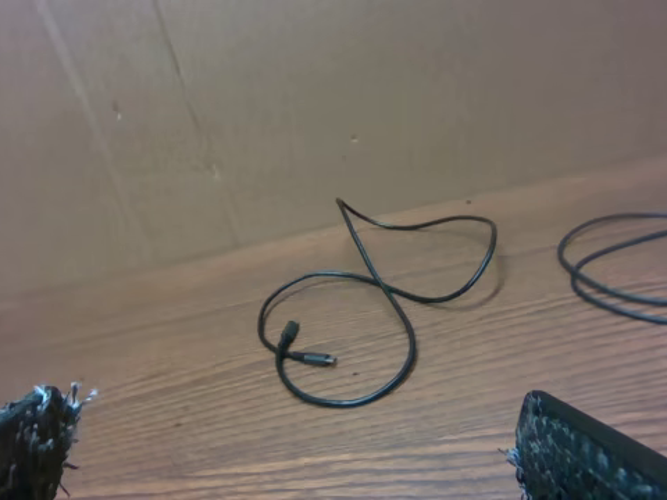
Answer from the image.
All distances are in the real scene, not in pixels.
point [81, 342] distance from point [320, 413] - 33.9 cm
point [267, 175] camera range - 60.7 cm
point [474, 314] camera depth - 39.9 cm
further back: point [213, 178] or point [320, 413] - Point [213, 178]
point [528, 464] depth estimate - 9.4 cm
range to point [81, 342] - 51.4 cm
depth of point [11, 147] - 58.7 cm
